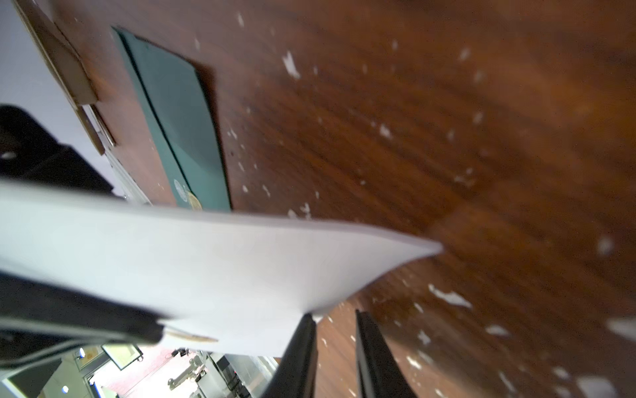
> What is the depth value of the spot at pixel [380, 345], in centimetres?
7 centimetres.
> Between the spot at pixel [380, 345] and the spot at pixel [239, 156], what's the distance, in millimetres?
98 millimetres.
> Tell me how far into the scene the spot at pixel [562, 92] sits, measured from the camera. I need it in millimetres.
39 millimetres.
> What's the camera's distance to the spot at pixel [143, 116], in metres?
0.19 metres.
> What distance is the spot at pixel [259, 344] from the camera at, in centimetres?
14 centimetres.
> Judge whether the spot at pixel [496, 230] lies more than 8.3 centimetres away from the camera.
No.
